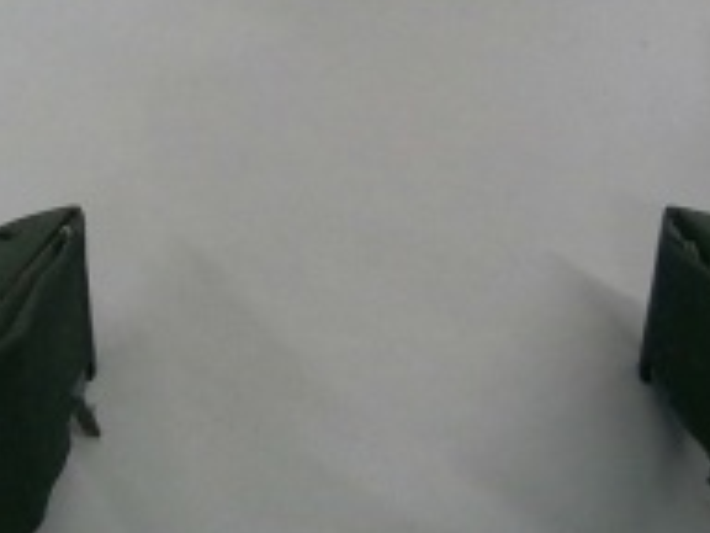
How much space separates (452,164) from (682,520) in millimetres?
55

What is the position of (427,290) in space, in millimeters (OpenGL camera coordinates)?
(10, -3, -111)

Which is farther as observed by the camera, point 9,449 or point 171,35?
point 171,35

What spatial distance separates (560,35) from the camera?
13.1cm

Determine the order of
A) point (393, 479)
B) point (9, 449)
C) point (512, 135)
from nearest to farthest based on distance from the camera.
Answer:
point (9, 449) → point (393, 479) → point (512, 135)

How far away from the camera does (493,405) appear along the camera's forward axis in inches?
4.12

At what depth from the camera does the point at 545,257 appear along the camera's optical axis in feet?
0.37

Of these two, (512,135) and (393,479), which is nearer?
(393,479)

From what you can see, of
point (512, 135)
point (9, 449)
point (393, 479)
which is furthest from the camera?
point (512, 135)

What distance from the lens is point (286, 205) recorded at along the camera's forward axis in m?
0.12

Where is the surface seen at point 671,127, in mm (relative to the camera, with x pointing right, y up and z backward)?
(48, 21, -124)

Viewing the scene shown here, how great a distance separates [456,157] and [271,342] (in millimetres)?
39

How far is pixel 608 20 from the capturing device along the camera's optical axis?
0.13 meters

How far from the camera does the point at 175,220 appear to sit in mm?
113

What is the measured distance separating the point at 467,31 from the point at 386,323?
53 mm

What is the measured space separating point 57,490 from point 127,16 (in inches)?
2.94

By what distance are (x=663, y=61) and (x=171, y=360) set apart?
0.09 metres

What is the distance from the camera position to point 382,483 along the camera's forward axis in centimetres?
10.0

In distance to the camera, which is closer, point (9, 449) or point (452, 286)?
point (9, 449)

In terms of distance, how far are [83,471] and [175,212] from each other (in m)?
0.04

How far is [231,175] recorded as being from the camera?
11.6 centimetres

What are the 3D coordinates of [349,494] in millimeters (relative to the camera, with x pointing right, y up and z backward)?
(-1, -27, -99)

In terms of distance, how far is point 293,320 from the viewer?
0.11 m
